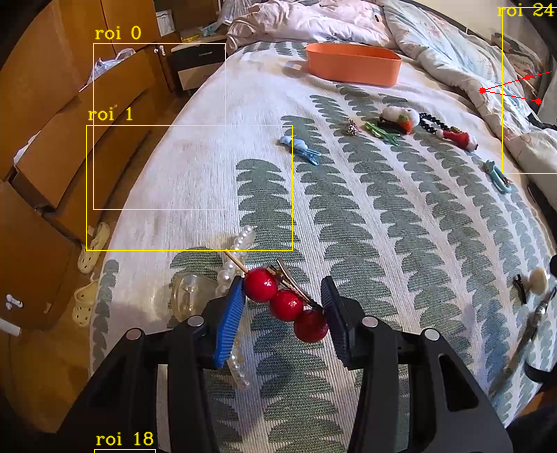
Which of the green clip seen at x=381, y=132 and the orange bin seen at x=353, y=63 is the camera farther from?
orange bin

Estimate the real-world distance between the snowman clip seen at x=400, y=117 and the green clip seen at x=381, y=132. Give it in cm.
4.0

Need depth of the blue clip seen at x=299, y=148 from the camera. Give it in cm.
22.4

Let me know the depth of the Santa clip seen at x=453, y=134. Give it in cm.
21.5

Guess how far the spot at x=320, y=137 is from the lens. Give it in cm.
24.6

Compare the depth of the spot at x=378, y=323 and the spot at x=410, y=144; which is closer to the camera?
spot at x=378, y=323

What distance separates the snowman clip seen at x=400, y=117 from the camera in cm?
23.1

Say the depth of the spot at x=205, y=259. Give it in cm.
16.1

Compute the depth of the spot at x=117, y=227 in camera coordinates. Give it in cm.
20.6

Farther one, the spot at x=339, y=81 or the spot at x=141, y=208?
spot at x=339, y=81

